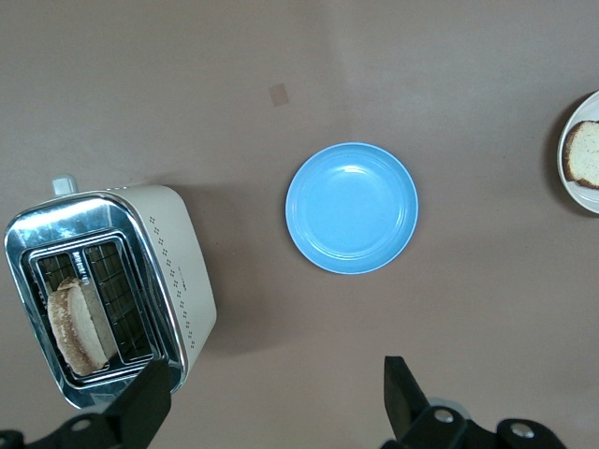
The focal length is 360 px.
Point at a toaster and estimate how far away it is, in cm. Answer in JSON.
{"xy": [124, 238], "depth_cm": 38.4}
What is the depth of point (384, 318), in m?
0.598
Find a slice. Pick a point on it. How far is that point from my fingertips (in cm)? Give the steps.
Where the fingertips would meet: at (279, 365), depth ≈ 16.4 cm
Slice: at (581, 149), depth ≈ 54.7 cm
Ahead = object depth - fingertip depth = 54.7 - 16.4 = 38.3 cm
Right of the fingertips ≈ 43.5 cm
Down from the fingertips ≈ -18.3 cm
Distance = √(ahead² + right² + down²) = √(38.3² + 43.5² + (-18.3)²) = 60.8 cm
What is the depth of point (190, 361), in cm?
42.9
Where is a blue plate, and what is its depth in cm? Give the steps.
Location: (352, 198)
Edges: (285, 208), (417, 208)
Apparent span = 417 - 285 = 132 px
Real span ≈ 20.0 cm
Depth = focal length · real span / apparent span = 360 · 20.0 / 132 = 54.5 cm
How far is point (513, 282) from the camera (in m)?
0.592
